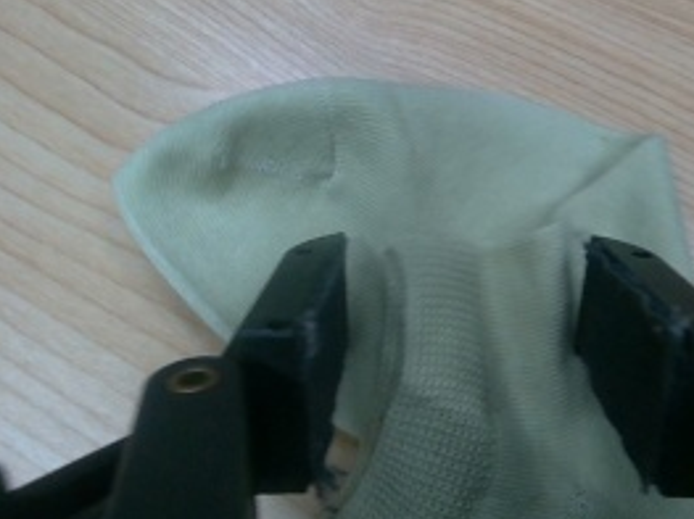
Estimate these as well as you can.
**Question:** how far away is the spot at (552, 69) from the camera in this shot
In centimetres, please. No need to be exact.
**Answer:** approx. 12 cm

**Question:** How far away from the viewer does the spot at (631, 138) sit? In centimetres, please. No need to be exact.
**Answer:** approx. 12 cm

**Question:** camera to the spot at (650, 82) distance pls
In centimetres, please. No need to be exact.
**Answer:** approx. 12 cm

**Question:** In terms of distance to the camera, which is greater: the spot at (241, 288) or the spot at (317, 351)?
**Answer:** the spot at (241, 288)

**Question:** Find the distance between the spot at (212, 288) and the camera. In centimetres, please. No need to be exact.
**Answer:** approx. 10 cm

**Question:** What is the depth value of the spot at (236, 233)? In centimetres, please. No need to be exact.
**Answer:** approx. 10 cm

